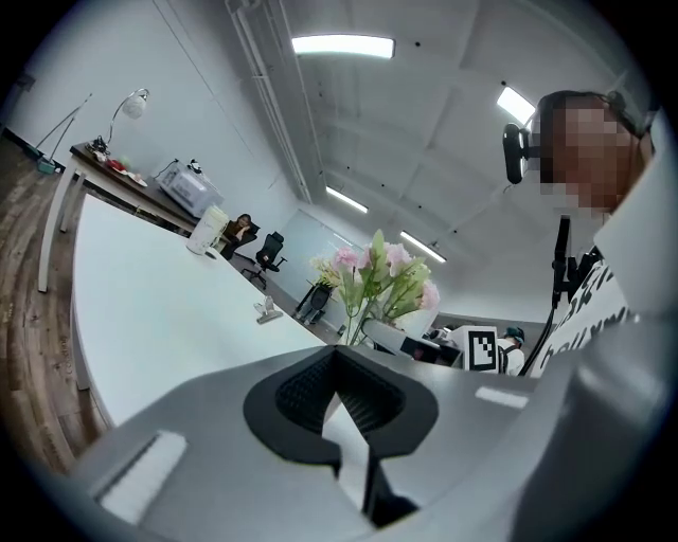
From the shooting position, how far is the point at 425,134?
1.99 m

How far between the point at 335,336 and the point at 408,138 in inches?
182.77

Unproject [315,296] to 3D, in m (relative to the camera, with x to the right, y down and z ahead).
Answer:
(-0.463, 0.608, 3.372)

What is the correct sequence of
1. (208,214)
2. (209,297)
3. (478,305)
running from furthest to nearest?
1. (478,305)
2. (208,214)
3. (209,297)

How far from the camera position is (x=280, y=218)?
483.1 cm

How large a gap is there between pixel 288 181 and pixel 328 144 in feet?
5.07

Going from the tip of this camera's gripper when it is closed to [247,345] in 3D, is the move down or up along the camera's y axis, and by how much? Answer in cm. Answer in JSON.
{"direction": "down", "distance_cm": 11.3}

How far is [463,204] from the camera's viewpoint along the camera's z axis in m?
2.68

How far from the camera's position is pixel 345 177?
4.11 m

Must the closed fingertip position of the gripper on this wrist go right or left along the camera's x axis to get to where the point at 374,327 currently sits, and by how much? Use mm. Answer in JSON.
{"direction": "right", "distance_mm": 40}

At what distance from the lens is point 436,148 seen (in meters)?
2.08

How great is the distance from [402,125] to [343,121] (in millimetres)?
1264

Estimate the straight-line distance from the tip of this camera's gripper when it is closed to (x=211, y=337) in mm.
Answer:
287

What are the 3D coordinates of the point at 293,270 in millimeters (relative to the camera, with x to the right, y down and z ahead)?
(-1310, 57, 4800)

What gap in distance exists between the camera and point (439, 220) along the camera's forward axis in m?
3.58

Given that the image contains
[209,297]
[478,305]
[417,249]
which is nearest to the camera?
[209,297]

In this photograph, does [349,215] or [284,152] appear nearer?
[284,152]

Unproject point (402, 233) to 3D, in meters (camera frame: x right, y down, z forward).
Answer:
(1.519, -0.823, 3.534)

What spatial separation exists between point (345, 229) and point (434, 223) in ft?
8.63

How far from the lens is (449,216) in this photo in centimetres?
322.3

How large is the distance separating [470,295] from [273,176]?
586.5 cm

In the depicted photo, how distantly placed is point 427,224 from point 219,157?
4.82 meters

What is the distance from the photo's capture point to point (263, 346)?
33.7 centimetres

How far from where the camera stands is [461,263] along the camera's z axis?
415.2 centimetres

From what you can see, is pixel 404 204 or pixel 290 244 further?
pixel 290 244

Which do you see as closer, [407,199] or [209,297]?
[209,297]

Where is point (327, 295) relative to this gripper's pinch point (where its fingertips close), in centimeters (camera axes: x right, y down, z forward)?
(-20.2, 54.1, 332.5)
